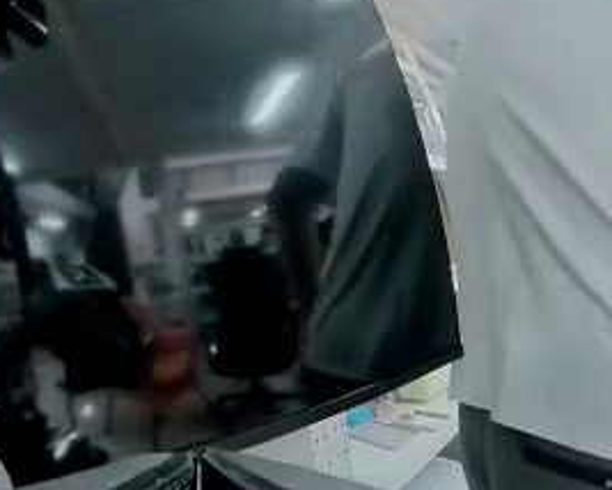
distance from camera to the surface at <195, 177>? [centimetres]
About 25.2cm.
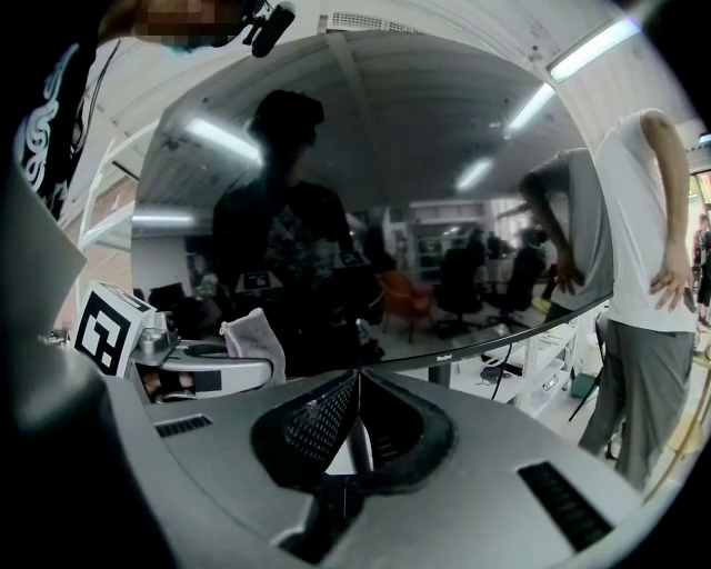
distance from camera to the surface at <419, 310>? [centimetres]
About 21.7cm.
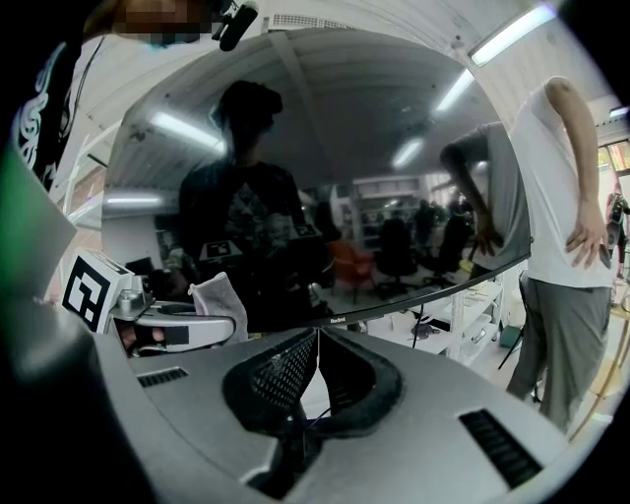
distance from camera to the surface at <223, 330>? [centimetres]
About 14.8cm.
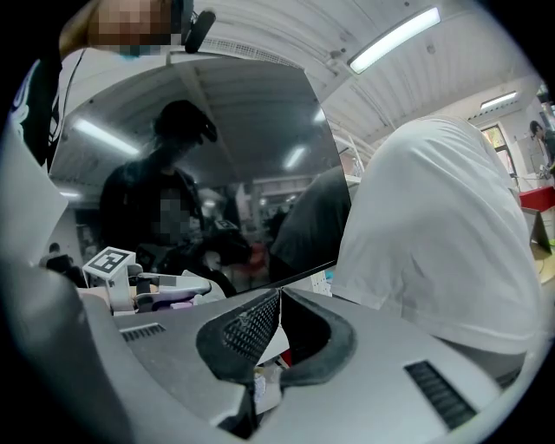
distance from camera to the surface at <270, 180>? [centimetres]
About 25.8cm.
